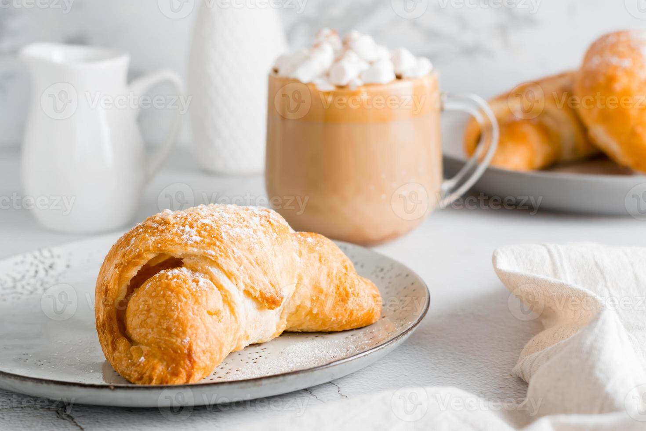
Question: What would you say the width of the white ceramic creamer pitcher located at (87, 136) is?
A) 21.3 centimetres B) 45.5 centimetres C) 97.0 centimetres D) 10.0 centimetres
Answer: D

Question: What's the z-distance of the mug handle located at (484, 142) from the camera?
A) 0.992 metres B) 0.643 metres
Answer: B

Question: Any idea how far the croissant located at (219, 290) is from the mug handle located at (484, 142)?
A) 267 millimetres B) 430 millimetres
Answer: A

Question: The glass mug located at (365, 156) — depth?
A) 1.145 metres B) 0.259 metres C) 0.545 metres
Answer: C

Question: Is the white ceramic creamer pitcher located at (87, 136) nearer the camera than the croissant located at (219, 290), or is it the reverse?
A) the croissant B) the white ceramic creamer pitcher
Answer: A

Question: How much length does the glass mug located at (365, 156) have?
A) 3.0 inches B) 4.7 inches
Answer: B

